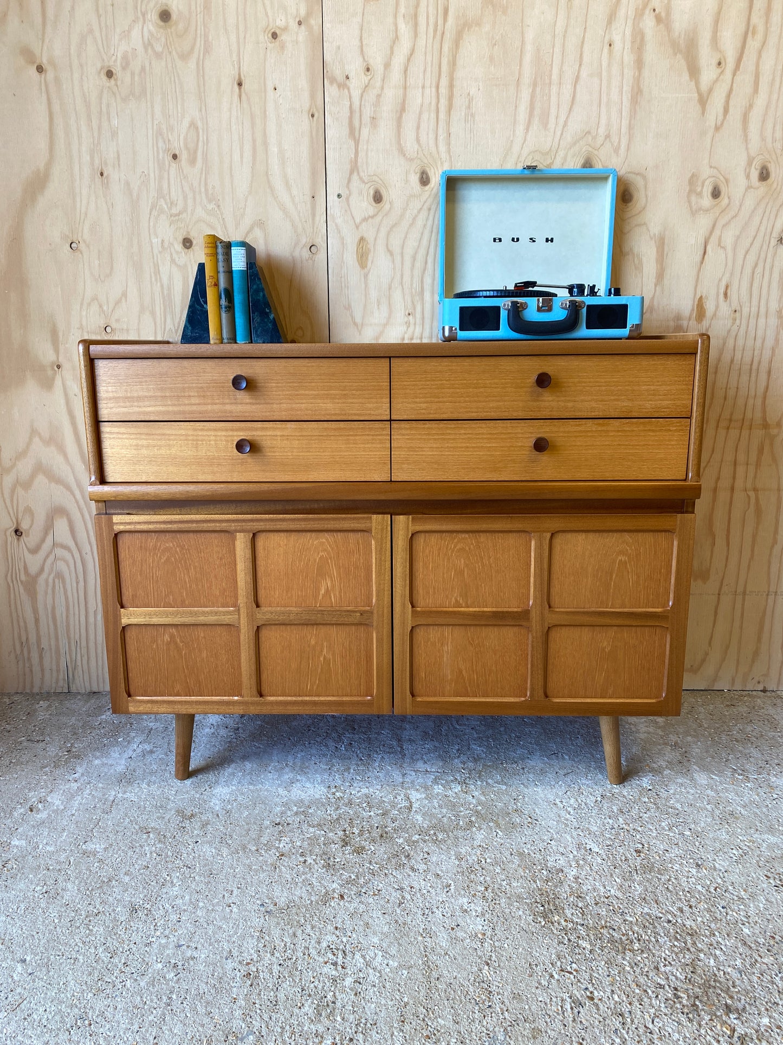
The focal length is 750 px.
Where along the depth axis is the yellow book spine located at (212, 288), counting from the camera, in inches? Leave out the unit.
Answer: 56.5
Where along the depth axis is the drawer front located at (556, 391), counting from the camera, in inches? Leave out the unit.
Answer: 50.1
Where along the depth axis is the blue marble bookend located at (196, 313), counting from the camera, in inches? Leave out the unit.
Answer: 61.7
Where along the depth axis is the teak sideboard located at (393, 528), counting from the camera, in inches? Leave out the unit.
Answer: 52.1
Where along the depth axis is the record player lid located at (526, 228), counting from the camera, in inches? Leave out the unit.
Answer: 62.2
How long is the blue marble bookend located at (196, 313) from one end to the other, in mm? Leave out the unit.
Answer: 171
